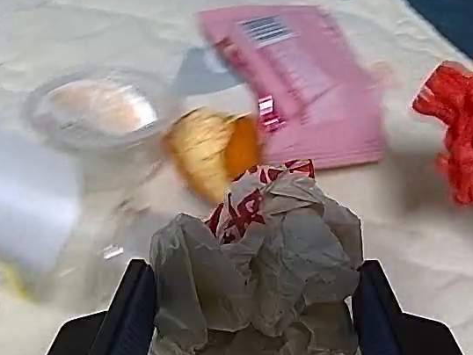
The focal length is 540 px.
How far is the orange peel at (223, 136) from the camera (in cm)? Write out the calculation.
Actual size ≈ 4.2 cm
Edges: (181, 176), (248, 114)
Size in pixels = √((248 - 181)² + (176 - 114)²) = 91 px
Depth = focal length × actual size / size in pixels = 540 × 4.2 / 91 = 24.9 cm
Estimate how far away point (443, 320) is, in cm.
21.6
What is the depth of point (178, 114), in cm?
27.1
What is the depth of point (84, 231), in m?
0.224
